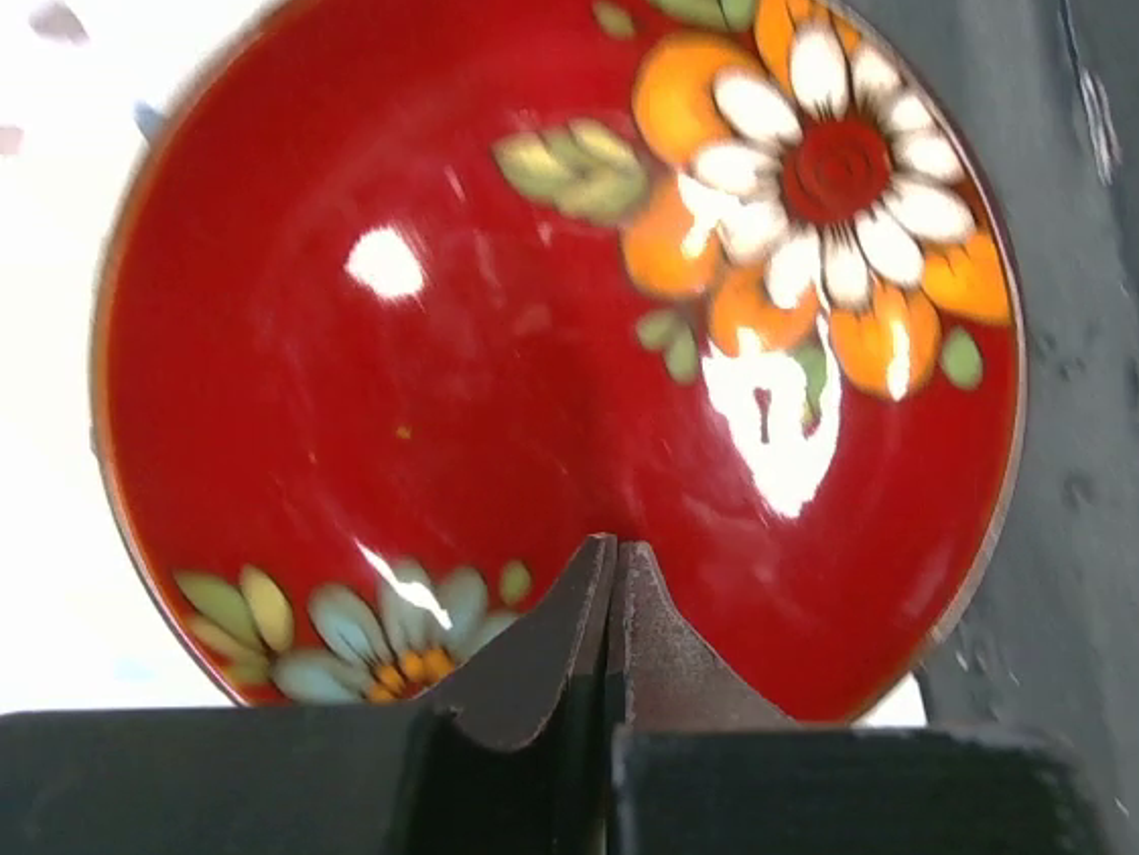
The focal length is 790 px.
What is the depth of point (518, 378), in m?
0.145
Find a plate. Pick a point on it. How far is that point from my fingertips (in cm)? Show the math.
Where the fingertips would meet: at (618, 559), depth ≈ 14.8 cm
Plate: at (534, 240), depth ≈ 14.1 cm
Ahead = object depth - fingertip depth = 14.1 - 14.8 = -0.7 cm
Right of the fingertips ≈ -1.5 cm
Down from the fingertips ≈ -5.8 cm
Total distance = √(ahead² + right² + down²) = √((-0.7)² + (-1.5)² + (-5.8)²) = 6.0 cm
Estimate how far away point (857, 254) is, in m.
0.141
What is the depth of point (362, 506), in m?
0.144
